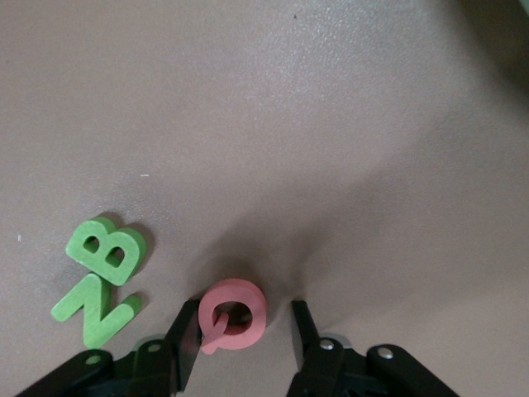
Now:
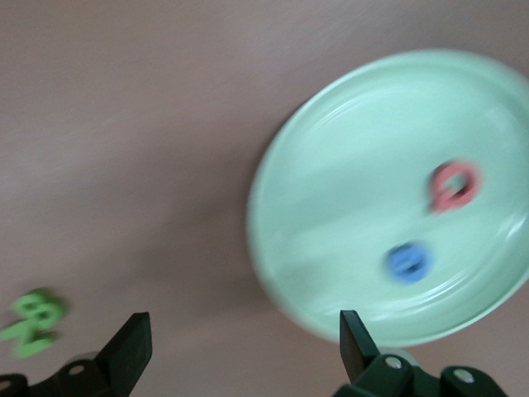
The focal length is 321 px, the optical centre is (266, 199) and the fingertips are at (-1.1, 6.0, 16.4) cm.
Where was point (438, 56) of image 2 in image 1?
out of view
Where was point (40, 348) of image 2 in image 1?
[123, 324]
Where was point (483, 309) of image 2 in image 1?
out of view
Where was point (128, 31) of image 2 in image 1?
out of view
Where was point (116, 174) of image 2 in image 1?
out of view
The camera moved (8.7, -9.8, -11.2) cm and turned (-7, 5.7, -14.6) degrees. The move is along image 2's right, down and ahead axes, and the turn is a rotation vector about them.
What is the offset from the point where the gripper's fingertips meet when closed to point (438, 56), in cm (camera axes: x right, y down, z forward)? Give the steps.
In image 1: out of view, so can't triangulate
Depth by eye ≈ 17.5 cm
Right of the camera ≈ 9.5 cm
Down from the camera ≈ -7.9 cm
From the fingertips = (right, down, depth) − fingertips = (9.5, -7.9, 17.5) − (-1.1, 6.0, 16.4) = (10.6, -13.9, 1.1) cm
Between the fingers? no
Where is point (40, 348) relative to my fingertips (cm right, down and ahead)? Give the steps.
In image 1: (123, 324)
Lens distortion: small
With the camera's turn undone = (123, 324) rotated by (7, -5.7, 14.6) degrees = (65, 242)
Shift in y = 242 − 348 = -106 px
Pixels from centre = 242 − 199 = 43 px
Depth = (focal length × move down − pixels from centre × move ahead) / shift = (321 × (-9.8) − 43 × (-11.2)) / (-106) = (-3145.8 − (-481.6)) / (-106) = -2664.2 / (-106) = 25.1 cm
Right of the camera ≈ -17.8 cm
Down from the camera ≈ 11.8 cm
From the fingertips = (right, down, depth) − fingertips = (-17.8, 11.8, 25.1) − (-1.1, 6.0, 16.4) = (-16.7, 5.8, 8.7) cm
Between the fingers? no
